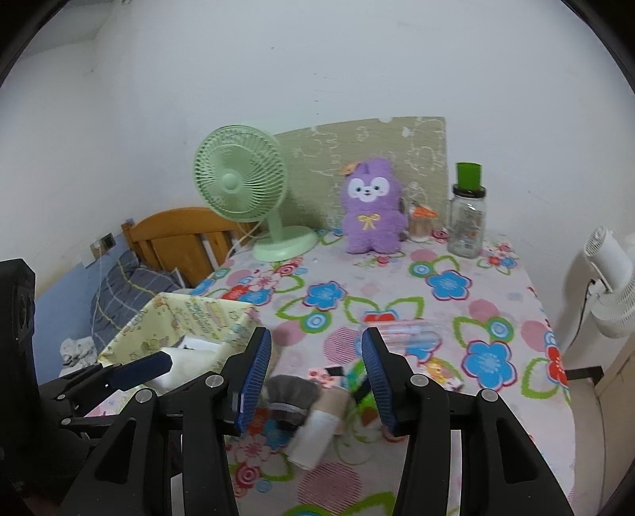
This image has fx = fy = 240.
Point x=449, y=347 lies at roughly 0.27 m from the camera.
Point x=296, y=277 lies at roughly 0.49 m from the camera.
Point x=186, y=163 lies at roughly 0.73 m from the camera.
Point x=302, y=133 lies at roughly 0.55 m from the camera.
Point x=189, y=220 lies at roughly 0.83 m from the camera.
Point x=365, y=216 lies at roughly 0.49 m from the camera.
